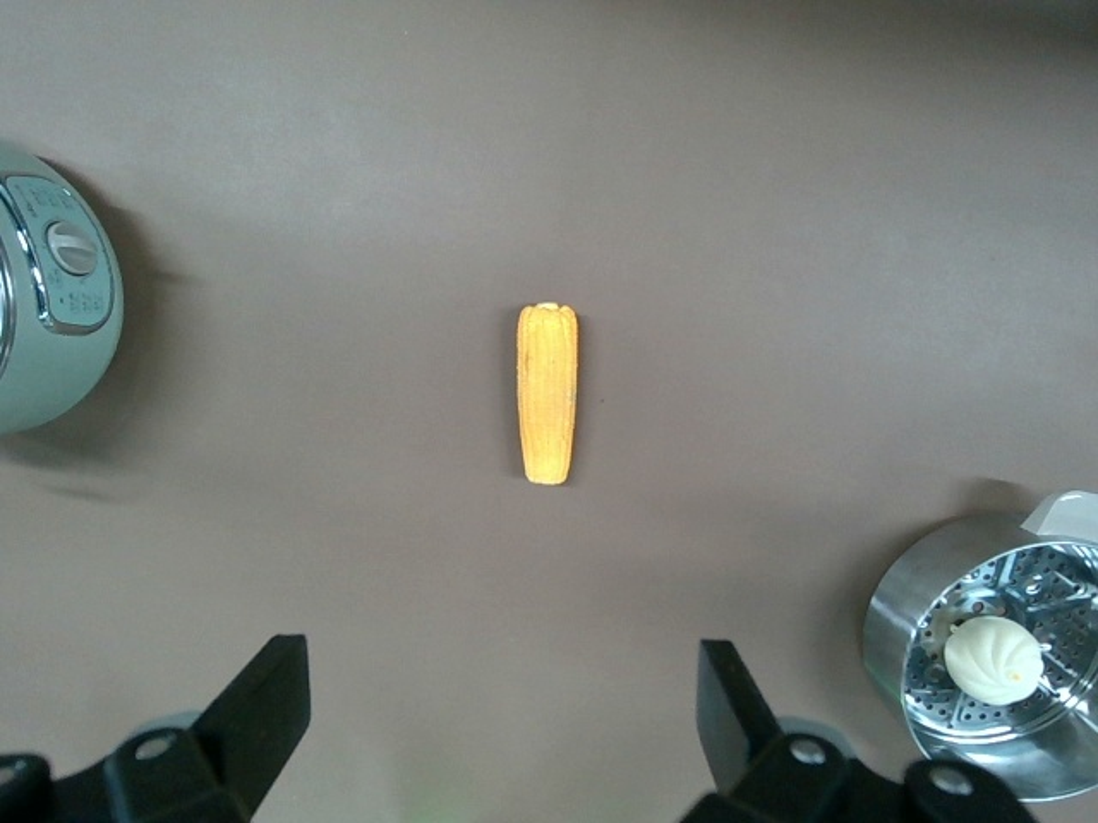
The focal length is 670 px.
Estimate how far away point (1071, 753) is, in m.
0.608
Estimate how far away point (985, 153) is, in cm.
55.7
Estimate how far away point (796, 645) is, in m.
0.637
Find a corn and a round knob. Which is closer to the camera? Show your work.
Corn: at (546, 324), depth ≈ 54.6 cm
Round knob: at (74, 249), depth ≈ 49.5 cm
Comparison: 49.5 < 54.6
Closer: round knob
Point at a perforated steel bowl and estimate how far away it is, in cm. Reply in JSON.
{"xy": [1026, 573], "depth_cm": 61.7}
